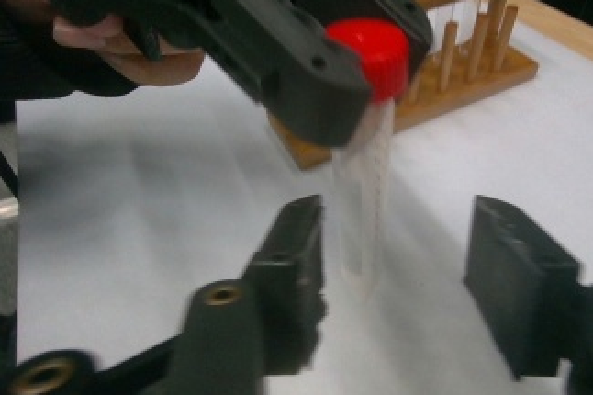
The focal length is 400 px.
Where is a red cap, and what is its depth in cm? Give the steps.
Pixel: (373, 37)
Endpoints: (354, 18), (403, 87)
Apparent size = √((403 − 354)² + (87 − 18)²) = 85 px
True size ≈ 2.0 cm
Depth = focal length × true size ÷ apparent size = 400 × 2.0 ÷ 85 = 9.4 cm
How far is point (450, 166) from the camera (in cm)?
29.9
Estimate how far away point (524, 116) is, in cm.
33.4
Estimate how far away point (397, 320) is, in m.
0.221
